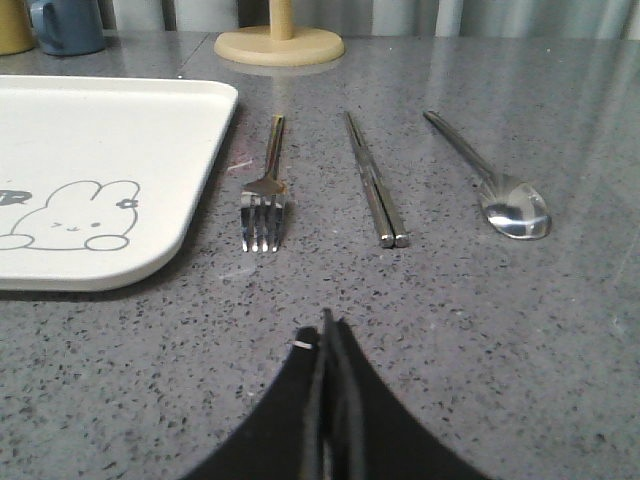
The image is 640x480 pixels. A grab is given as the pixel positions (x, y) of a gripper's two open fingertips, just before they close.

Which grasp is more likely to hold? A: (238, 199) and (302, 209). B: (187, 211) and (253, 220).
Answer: A

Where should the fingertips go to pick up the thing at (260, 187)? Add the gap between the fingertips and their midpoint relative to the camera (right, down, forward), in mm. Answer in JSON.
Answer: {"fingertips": [[223, 214], [306, 215]], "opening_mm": 44, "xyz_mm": [-28, -7, 262]}

